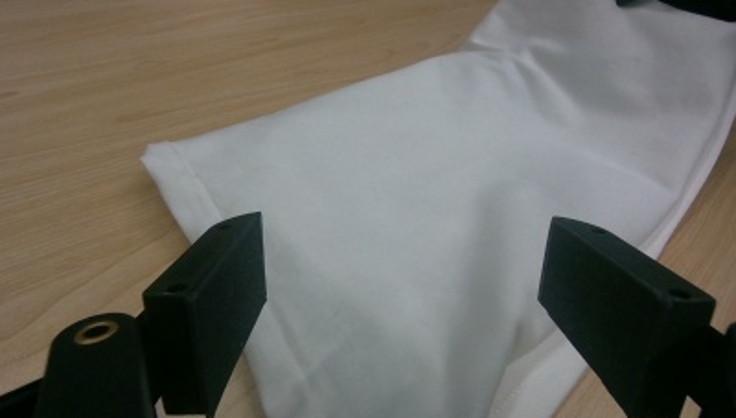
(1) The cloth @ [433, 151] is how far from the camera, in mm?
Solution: 215 millimeters
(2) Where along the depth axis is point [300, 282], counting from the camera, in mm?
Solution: 144 millimeters
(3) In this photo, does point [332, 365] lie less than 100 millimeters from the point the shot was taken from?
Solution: No
